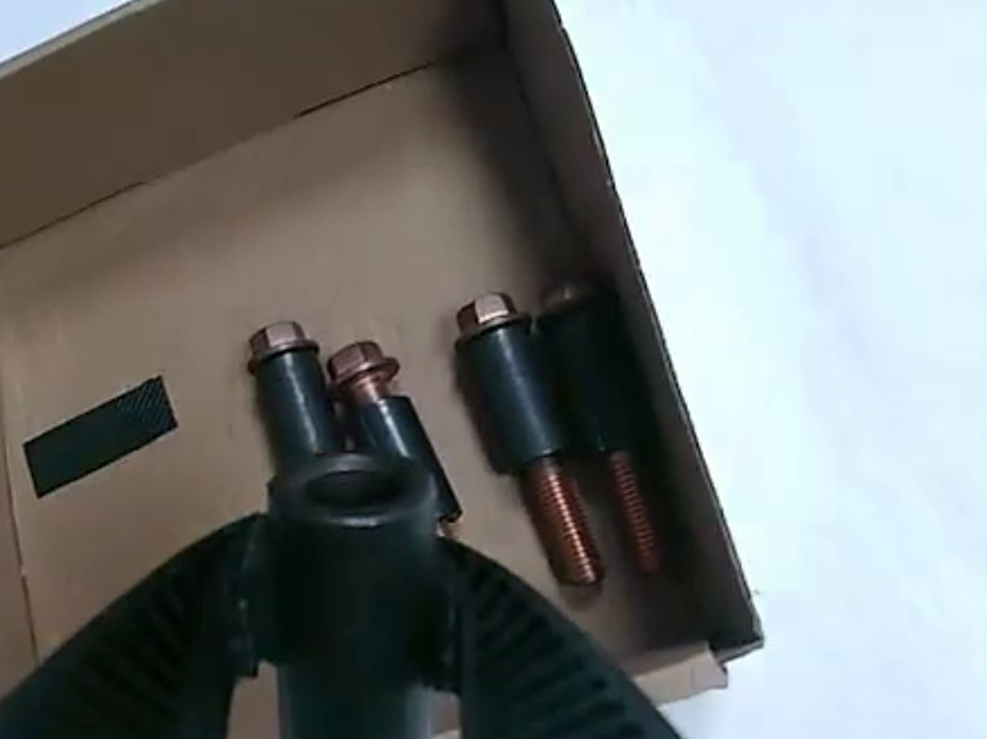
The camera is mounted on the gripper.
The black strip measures 16 millimetres across.
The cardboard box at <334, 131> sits 285 millimetres from the camera.
